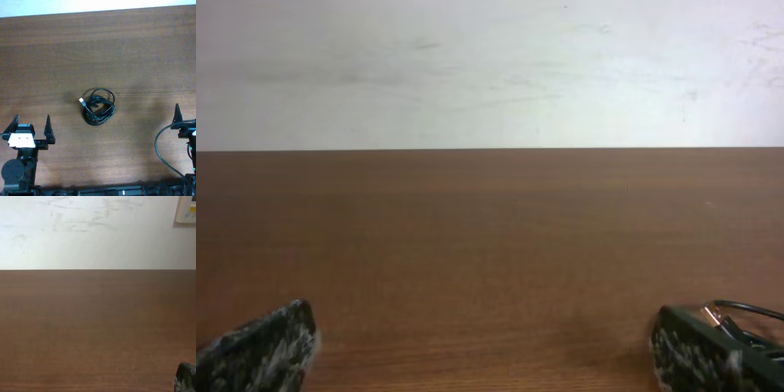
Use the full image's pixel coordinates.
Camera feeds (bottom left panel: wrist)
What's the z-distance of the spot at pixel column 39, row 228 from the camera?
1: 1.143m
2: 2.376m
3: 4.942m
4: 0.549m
4: 0.549m
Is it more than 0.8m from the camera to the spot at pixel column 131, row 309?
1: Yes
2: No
2: No
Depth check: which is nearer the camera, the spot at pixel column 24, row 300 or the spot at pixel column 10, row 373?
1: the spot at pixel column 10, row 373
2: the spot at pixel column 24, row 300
1: the spot at pixel column 10, row 373
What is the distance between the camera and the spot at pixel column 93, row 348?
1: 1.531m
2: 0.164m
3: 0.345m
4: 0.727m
3: 0.345m
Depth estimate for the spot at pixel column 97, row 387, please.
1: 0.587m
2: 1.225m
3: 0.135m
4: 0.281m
4: 0.281m
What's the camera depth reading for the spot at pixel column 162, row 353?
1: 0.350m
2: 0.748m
1: 0.350m
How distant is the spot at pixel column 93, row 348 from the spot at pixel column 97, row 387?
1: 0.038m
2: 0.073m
2: 0.073m
